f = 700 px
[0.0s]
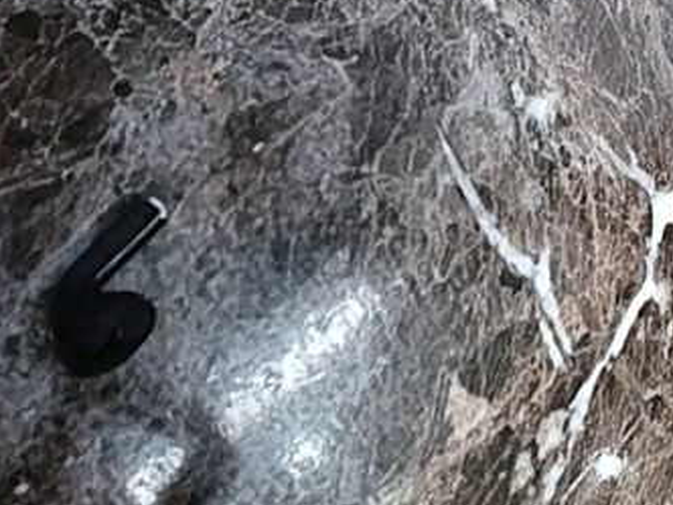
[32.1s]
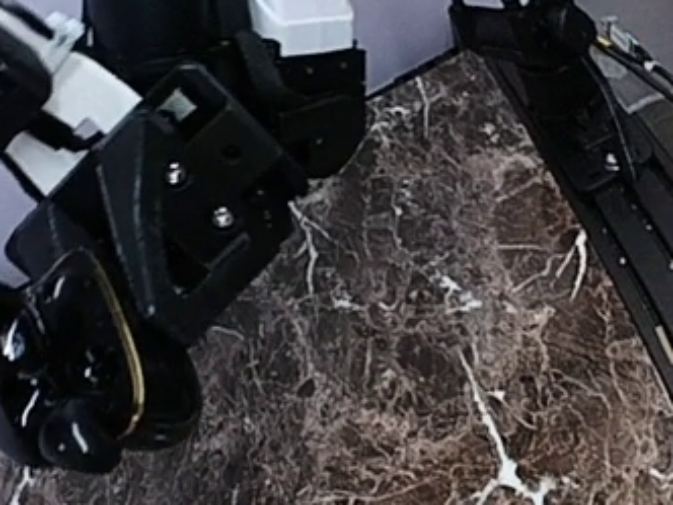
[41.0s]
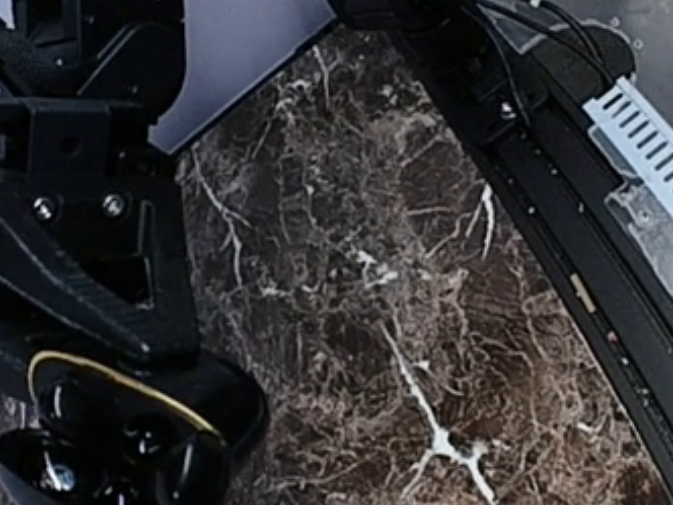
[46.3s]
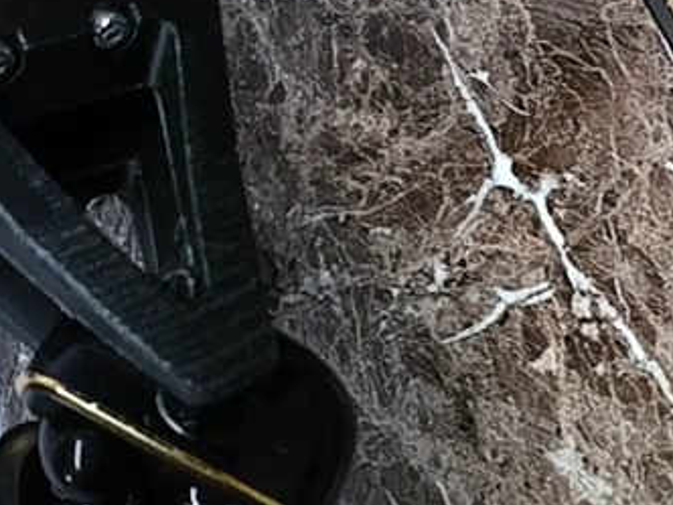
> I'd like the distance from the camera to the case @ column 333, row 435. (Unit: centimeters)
The case @ column 333, row 435 sits about 10.9 centimetres away.
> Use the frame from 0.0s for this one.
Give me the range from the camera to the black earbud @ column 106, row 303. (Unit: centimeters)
10.8 centimetres, roughly.
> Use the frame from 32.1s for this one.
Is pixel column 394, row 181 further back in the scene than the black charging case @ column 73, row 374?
yes
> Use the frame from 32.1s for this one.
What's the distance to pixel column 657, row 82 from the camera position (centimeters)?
The camera is 51.5 centimetres from pixel column 657, row 82.
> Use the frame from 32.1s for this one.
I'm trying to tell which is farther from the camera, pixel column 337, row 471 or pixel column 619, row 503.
It would be pixel column 337, row 471.
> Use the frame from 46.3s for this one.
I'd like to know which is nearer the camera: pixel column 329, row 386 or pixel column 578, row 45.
I'd say pixel column 329, row 386.
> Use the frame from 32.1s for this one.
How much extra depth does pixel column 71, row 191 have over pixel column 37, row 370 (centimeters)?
Around 6.7 centimetres, I think.
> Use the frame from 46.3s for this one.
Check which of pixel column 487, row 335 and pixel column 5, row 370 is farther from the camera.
Probably pixel column 5, row 370.
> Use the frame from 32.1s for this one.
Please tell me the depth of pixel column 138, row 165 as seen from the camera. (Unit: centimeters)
I'd estimate 19.3 centimetres.
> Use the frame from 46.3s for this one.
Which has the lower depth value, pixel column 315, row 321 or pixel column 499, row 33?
Pixel column 499, row 33, I think.
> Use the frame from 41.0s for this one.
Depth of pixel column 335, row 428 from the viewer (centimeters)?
Roughly 49.1 centimetres.
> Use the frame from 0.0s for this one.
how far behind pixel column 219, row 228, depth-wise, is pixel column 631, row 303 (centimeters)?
Something like 7.3 centimetres.
